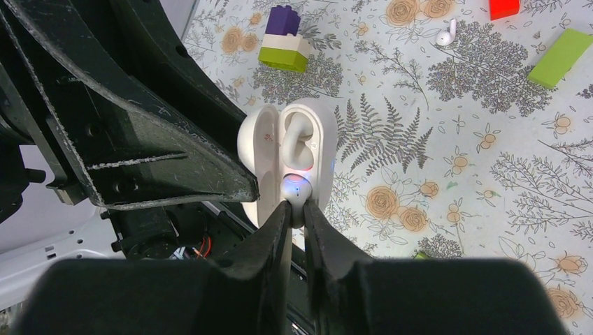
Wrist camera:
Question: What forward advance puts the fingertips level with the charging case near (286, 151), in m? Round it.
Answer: The charging case near (286, 151): 0.01 m.

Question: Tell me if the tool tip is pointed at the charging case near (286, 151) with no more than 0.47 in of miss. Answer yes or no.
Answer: No.

